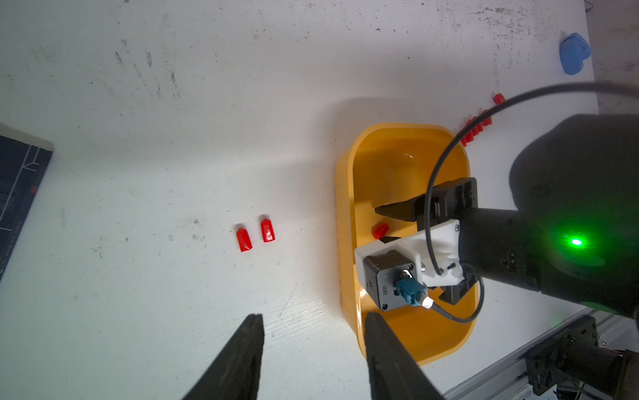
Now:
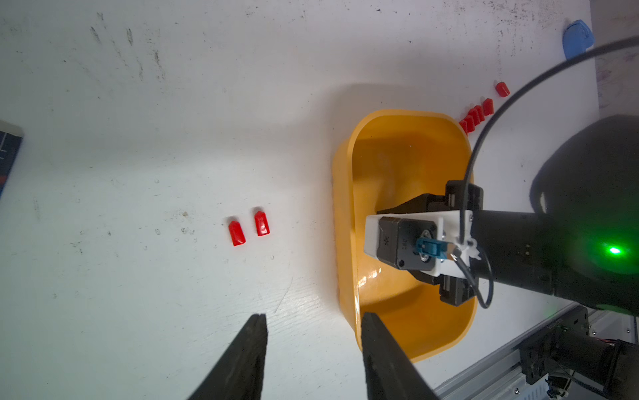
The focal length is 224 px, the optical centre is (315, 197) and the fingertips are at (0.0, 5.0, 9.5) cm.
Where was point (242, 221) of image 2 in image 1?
[249, 228]
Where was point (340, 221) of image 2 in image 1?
[341, 229]
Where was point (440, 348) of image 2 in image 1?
[443, 353]
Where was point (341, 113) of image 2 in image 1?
[342, 126]
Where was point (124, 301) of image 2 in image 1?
[138, 304]
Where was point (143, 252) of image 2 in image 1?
[157, 257]
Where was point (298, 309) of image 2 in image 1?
[302, 314]
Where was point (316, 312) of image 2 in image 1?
[319, 317]
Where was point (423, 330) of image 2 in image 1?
[425, 335]
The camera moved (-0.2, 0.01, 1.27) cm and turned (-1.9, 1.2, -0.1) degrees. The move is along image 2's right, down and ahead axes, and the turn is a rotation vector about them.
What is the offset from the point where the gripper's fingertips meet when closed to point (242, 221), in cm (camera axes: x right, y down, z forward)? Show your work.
In image 1: (249, 228)
Lens distortion: small
Corrected for the turn = (249, 228) rotated by (1.9, -1.2, 0.1) degrees = (244, 221)
Disparity in x = 244 - 242 = 2 px, too small to triangulate
Depth by eye ≈ 23.9 cm
Right of the camera ≈ -7.9 cm
Down from the camera ≈ 2.4 cm
Offset = (right, down, depth) - fingertips = (-7.9, 2.4, 23.9) - (0.0, 5.0, 9.5) = (-7.9, -2.6, 14.4) cm
Would closing now pinch that exact spot? no
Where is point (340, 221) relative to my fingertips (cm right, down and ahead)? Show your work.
In image 1: (341, 229)
Lens distortion: small
Corrected for the turn = (341, 229) rotated by (1.9, -1.2, 0.1) degrees = (336, 221)
Disparity in x = 336 - 340 = -4 px, too small to triangulate
Depth by eye ≈ 25.0 cm
Right of the camera = (x - centre x) × depth / focal length = (340 - 315) × 25.0 / 224 = 2.8 cm
Down from the camera = (y - centre y) × depth / focal length = (221 - 197) × 25.0 / 224 = 2.7 cm
Offset = (right, down, depth) - fingertips = (2.8, 2.7, 25.0) - (0.0, 5.0, 9.5) = (2.8, -2.3, 15.5) cm
Would closing now pinch that exact spot? no
